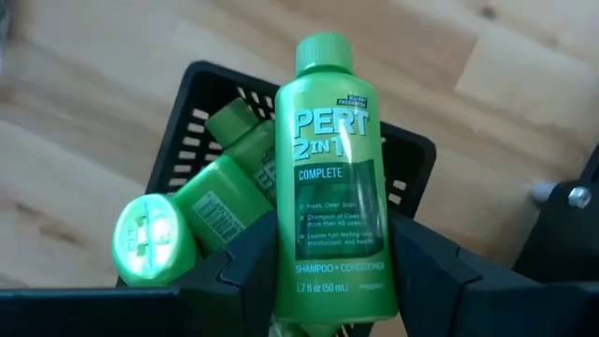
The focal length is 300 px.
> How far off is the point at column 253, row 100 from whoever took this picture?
13.5 centimetres.
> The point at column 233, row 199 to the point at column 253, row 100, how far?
4.7 centimetres.
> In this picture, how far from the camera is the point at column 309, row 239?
8.3 centimetres.
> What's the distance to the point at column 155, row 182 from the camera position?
12.6 centimetres.
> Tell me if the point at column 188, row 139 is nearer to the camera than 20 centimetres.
Yes.
